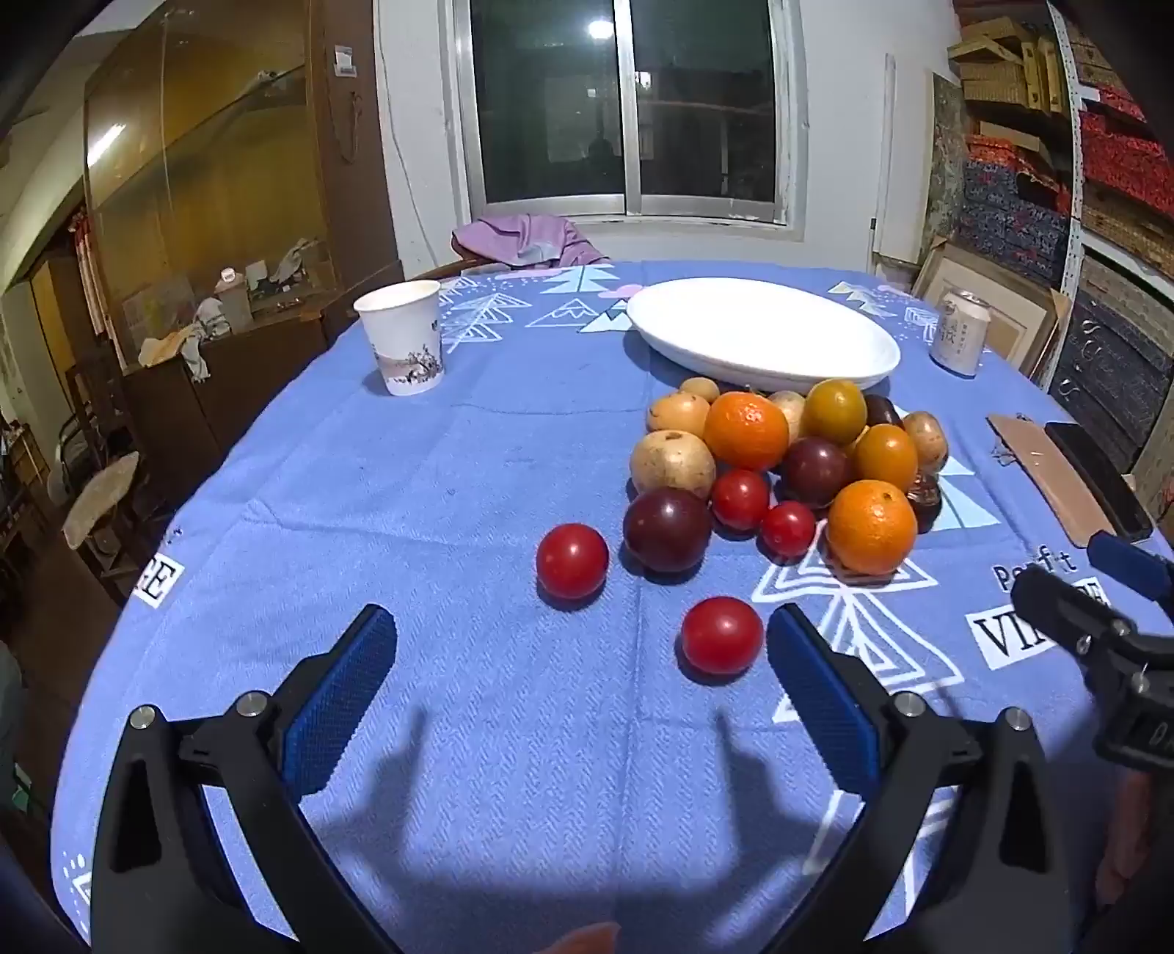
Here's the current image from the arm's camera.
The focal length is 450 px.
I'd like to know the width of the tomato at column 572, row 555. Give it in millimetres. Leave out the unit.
30

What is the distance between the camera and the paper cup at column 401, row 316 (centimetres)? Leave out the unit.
30.8

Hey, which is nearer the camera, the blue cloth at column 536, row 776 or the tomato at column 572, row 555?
blue cloth

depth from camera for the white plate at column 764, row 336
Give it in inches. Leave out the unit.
15.7

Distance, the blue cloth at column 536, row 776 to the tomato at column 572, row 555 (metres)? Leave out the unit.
0.088

